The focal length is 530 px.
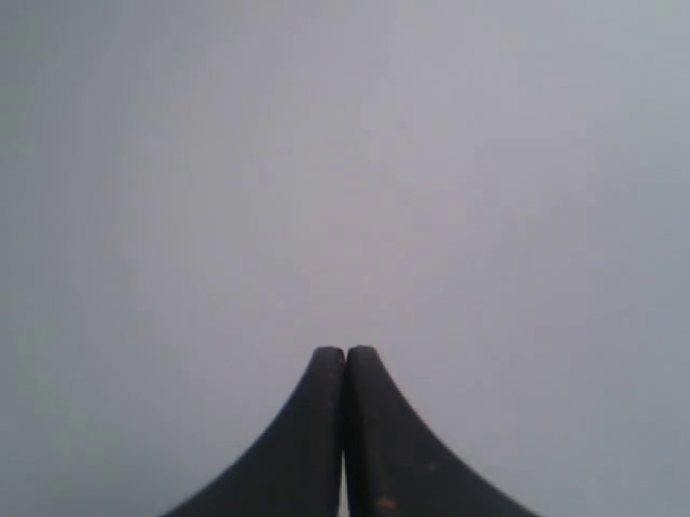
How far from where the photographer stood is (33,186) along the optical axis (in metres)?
0.419

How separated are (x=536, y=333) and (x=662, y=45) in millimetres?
253

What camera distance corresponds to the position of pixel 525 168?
16.54 inches

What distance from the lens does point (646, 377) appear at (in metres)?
0.399

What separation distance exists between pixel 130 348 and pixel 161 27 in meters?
0.255

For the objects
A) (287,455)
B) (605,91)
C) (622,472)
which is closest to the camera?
(287,455)

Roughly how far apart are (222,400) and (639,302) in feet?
1.059

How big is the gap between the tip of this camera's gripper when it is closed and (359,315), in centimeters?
28.7

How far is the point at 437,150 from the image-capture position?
0.422m

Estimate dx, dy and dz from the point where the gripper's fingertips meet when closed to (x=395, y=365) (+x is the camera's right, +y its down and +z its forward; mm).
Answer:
(38, 63, 282)

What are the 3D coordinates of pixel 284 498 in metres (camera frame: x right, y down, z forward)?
(-0.007, 0.031, 0.064)

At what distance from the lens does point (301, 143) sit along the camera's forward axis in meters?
0.422

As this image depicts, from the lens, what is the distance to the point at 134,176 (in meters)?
0.420

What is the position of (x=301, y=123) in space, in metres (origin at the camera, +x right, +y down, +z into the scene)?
(-0.034, -0.091, 0.424)

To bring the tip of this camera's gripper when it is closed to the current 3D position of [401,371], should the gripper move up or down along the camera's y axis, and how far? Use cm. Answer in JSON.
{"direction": "down", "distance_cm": 6.7}

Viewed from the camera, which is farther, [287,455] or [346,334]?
[346,334]

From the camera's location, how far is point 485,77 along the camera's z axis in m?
0.429

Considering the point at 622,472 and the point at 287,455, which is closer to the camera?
the point at 287,455

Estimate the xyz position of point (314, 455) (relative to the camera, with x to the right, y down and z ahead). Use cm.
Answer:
(-0.4, 3.1, 7.5)

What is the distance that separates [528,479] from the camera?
39.2 centimetres

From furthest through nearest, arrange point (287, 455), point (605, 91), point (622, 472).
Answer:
point (605, 91) → point (622, 472) → point (287, 455)

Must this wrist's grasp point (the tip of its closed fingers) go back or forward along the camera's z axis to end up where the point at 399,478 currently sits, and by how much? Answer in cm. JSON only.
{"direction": "back", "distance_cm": 5.1}

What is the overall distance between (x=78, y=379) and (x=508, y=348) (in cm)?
32.3

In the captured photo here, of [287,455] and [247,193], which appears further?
[247,193]

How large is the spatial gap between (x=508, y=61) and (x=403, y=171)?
0.405 ft

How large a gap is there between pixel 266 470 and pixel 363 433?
17 millimetres

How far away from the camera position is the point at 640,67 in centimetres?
42.8
